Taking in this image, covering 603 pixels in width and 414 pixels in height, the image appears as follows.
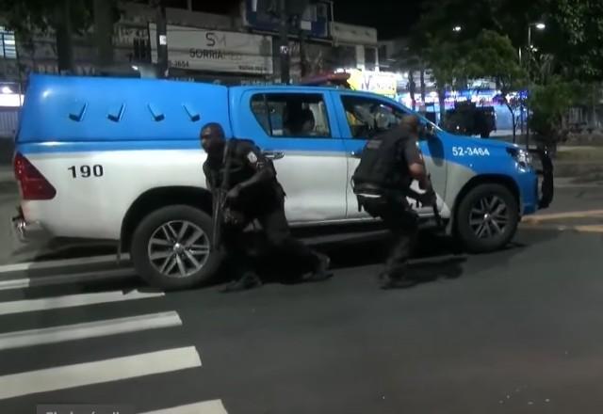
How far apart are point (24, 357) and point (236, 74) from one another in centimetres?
2327

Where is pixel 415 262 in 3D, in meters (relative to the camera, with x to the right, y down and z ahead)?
(1.26, 0.61, 8.16)

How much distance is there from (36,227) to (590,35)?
11.0m

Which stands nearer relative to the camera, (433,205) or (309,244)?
(433,205)

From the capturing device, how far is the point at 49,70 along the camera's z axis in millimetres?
23922

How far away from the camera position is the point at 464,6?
101 ft

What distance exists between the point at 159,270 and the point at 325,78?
10.3 ft

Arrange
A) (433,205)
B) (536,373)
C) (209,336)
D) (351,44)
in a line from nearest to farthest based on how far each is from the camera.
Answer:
1. (536,373)
2. (209,336)
3. (433,205)
4. (351,44)

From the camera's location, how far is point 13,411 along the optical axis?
437 cm

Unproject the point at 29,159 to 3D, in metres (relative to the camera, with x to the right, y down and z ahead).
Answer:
(-2.42, -0.42, 6.59)

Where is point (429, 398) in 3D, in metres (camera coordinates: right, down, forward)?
(0.75, 1.12, 4.35)

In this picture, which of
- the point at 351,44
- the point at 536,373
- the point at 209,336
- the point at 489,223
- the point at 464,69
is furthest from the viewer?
the point at 351,44

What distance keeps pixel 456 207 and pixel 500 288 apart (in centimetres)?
146

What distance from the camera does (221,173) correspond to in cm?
664

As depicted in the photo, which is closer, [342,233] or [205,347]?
[205,347]

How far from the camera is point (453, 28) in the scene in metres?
29.8

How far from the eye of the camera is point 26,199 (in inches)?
260

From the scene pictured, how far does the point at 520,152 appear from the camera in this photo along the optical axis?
8.37 metres

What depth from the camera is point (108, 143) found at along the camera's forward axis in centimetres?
684

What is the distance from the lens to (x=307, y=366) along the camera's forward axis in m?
4.94

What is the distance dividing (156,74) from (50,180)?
3614 mm

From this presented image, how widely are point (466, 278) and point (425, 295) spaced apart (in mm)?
789
